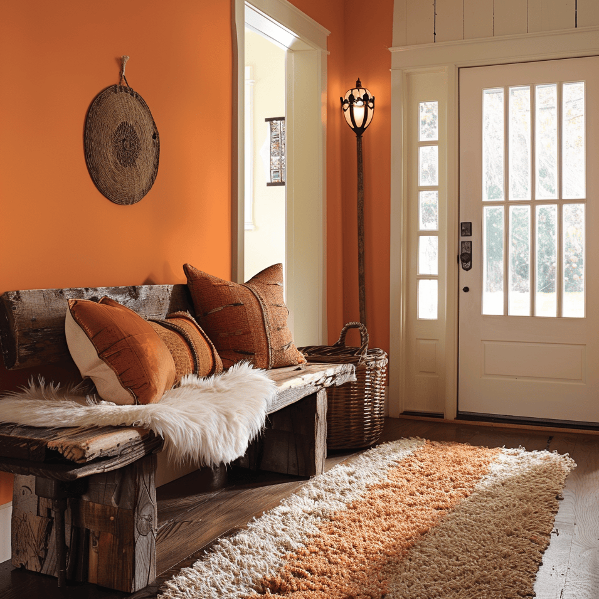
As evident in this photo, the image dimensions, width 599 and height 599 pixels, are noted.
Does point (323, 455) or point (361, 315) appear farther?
point (361, 315)

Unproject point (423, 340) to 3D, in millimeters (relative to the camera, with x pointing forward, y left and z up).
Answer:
(3933, -764, -252)

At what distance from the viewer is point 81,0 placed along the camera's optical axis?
2.11 metres

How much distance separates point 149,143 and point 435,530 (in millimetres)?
1729

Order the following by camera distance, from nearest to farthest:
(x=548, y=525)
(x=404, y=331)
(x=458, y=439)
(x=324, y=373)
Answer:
(x=548, y=525) < (x=324, y=373) < (x=458, y=439) < (x=404, y=331)

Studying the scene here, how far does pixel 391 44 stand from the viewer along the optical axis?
394cm

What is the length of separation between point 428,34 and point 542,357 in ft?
6.63

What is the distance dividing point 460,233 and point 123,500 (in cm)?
270

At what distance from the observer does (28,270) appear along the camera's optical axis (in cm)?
195

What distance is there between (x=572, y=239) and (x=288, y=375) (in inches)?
80.2

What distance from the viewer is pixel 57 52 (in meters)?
2.03

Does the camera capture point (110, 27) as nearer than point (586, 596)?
No

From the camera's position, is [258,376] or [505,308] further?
[505,308]

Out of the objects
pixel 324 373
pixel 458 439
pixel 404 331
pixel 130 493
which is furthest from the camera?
pixel 404 331

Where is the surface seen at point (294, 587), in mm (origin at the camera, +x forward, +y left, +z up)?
(1670, 13, -758)

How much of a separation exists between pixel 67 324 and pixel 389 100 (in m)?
2.77

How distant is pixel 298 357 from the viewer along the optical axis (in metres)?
2.75

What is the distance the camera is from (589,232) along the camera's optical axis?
139 inches

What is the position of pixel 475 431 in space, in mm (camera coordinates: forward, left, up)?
(3513, -974, -732)

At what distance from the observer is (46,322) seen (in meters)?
1.89

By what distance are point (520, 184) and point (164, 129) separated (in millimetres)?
2126

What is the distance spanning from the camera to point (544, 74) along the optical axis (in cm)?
360

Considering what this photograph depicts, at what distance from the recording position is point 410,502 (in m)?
2.32
